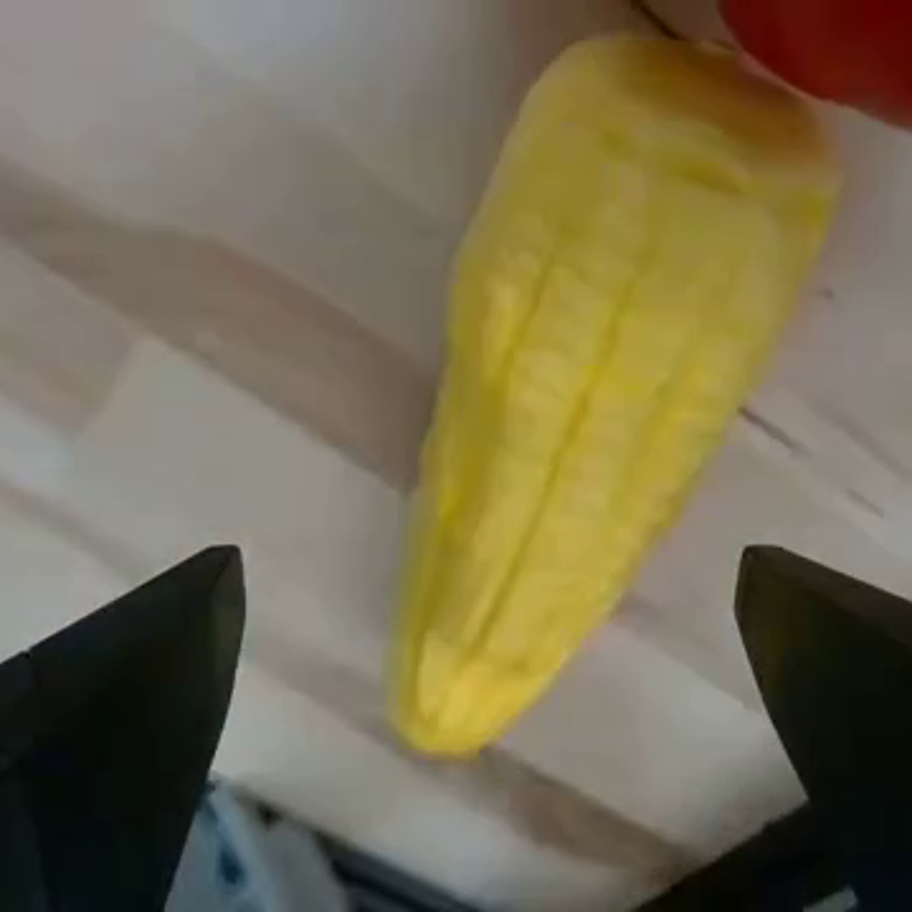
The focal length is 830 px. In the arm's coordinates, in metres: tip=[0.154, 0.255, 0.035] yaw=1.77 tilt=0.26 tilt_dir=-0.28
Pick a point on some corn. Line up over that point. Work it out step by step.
Corn: pixel (649, 226)
Going straight down, the gripper lands at: (518, 554)
Offset right in the image ≈ 0.011 m
Offset up in the image ≈ 0.047 m
Image right, in the arm's axes = (cos(yaw), sin(yaw)) = (cos(1.77), sin(1.77)) = (-0.198, 0.980)
Image up, in the arm's axes = (-sin(yaw), cos(yaw)) = (-0.980, -0.198)
Move = offset right × image right + offset up × image up = 0.011 × (-0.198, 0.980) + 0.047 × (-0.980, -0.198) = (-0.048, 0.001) m
Target = tip + move = (0.154, 0.255) + (-0.048, 0.001) = (0.106, 0.256) m
Length of the move = √((-0.048)² + 0.001²) = 0.048 m
Lined up to begin with (within 0.02 m)? 0.048 ≥ 0.02, so no
